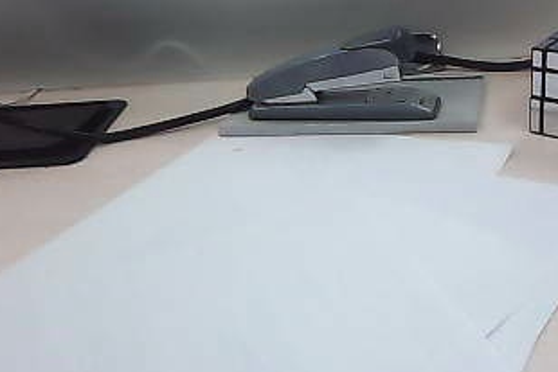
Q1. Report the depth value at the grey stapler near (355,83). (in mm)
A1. The camera is 562 millimeters from the grey stapler near (355,83).

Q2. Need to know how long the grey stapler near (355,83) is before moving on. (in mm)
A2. It comes to about 108 millimeters.

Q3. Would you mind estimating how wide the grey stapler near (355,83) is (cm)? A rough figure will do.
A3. Just about 5 centimeters.

